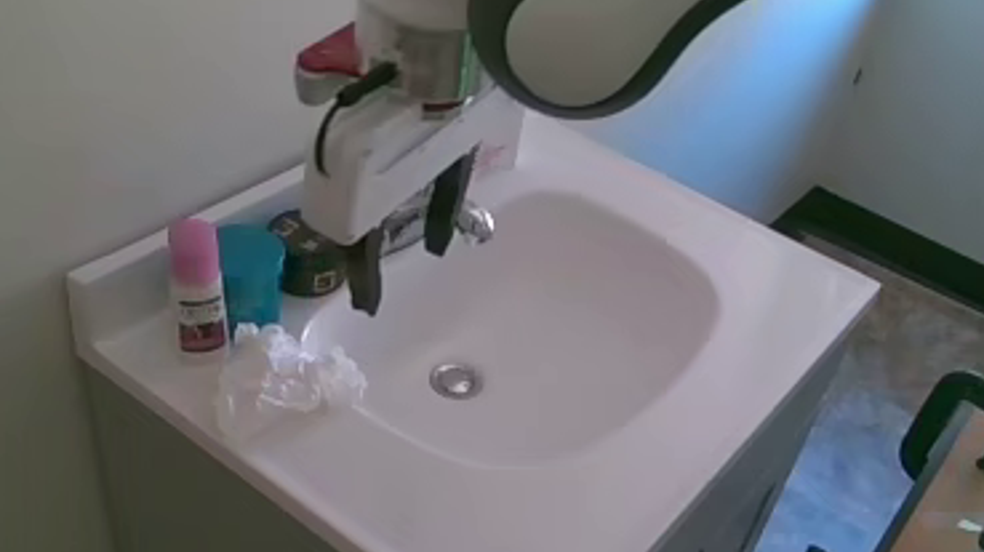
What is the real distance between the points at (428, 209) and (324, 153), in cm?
19.0
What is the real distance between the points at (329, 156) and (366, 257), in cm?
10.8
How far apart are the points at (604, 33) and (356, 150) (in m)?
0.17
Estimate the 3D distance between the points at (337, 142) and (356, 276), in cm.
13.7
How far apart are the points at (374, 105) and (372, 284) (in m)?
0.14
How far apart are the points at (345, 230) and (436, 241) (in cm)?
17.1
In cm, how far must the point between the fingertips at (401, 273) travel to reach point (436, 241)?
4.0
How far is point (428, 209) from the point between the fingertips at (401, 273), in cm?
5.2
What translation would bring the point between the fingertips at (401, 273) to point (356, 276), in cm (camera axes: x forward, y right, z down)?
-5.5, -2.6, 0.8
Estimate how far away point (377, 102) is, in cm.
61.4
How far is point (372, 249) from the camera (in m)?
0.69
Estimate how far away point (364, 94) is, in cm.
59.6
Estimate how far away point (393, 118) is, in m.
0.61
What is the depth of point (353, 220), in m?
0.63
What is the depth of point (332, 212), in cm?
62.1
